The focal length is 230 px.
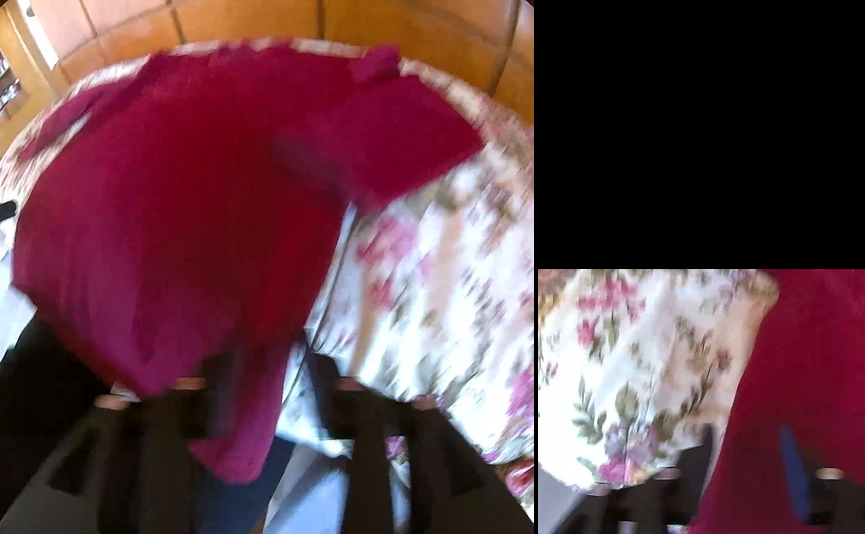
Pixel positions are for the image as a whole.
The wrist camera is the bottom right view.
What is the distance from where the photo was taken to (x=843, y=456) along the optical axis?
0.165m

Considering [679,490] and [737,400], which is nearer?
[679,490]

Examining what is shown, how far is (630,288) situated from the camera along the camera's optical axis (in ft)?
0.554

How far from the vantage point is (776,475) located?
156 mm

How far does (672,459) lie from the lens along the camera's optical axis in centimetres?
15.0

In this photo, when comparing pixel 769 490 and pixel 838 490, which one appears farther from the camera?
pixel 769 490

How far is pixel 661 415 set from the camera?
150mm

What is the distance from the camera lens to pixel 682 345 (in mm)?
166

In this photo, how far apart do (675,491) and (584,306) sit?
152 millimetres

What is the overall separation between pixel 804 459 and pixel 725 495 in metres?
0.080

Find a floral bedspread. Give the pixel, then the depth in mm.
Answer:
[606,333], 153 mm

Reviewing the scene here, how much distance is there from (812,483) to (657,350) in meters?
0.127

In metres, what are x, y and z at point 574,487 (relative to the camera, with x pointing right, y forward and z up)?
(-0.104, 0.158, -0.069)

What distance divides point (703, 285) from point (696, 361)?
0.079 meters

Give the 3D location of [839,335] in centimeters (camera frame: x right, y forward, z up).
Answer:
(14.3, 20.6, 6.8)

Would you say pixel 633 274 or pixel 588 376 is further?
pixel 633 274

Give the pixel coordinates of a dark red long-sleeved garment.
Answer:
(843, 356)

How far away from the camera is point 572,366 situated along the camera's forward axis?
0.144 metres

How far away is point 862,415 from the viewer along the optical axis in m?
0.179
